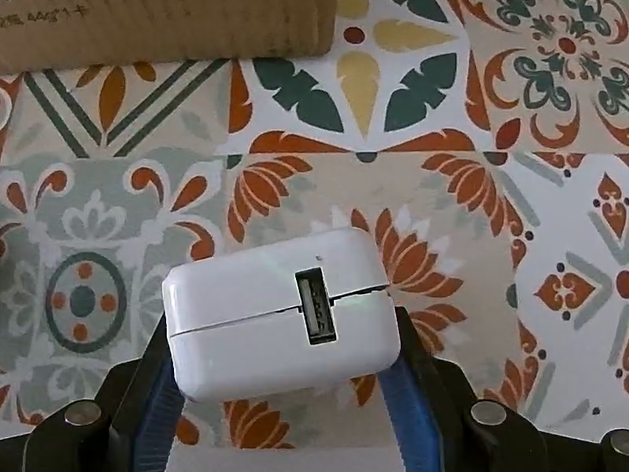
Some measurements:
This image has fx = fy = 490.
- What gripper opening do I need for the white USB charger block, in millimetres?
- It measures about 26 mm.
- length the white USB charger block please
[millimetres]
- It measures roughly 41 mm.
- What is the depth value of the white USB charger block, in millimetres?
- That's 85 mm.
